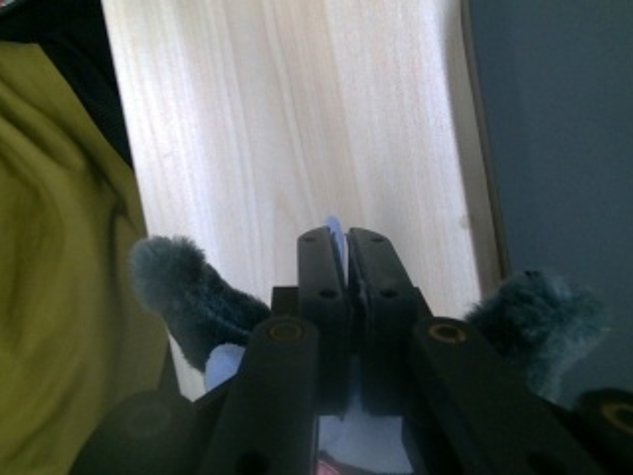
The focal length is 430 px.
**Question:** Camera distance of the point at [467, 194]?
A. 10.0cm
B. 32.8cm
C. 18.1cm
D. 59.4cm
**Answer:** C

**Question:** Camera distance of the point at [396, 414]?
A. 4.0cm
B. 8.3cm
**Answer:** B

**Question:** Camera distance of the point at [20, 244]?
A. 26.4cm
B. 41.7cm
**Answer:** A

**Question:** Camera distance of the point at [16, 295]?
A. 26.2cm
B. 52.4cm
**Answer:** A

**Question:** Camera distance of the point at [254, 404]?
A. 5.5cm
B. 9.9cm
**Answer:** A

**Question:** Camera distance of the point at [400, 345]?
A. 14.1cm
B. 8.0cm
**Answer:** B

